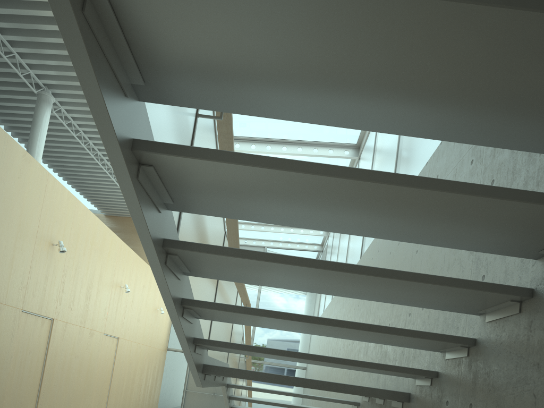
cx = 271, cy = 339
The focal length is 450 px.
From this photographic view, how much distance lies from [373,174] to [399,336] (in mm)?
1109

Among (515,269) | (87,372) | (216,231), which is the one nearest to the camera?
(515,269)

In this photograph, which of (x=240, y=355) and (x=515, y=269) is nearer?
(x=515, y=269)

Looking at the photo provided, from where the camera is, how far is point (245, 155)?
54.0 inches

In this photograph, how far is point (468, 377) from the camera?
231 cm

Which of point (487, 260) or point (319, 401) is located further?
point (319, 401)

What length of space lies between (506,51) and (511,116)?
25cm

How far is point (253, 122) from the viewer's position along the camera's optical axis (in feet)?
26.5

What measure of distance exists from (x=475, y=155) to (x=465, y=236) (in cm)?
127

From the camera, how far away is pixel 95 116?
120cm

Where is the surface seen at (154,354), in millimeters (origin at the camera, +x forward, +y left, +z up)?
(13694, 3554, -470)

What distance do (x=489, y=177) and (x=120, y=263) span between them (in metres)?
8.81

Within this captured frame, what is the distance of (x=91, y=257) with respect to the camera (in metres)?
8.42

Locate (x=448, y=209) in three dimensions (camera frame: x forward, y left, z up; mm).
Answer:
(1477, -576, 424)

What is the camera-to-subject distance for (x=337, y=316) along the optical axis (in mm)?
8403

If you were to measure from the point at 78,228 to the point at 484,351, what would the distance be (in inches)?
290

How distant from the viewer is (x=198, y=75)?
1.23 meters

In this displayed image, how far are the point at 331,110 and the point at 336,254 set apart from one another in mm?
9415

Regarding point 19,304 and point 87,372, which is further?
point 87,372

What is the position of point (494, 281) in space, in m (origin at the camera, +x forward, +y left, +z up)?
(2.17, -1.07, 0.28)

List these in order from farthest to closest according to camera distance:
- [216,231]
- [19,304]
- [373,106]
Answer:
[19,304] → [216,231] → [373,106]

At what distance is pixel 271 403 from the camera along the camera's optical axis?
556cm

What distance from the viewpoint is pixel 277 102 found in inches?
51.0
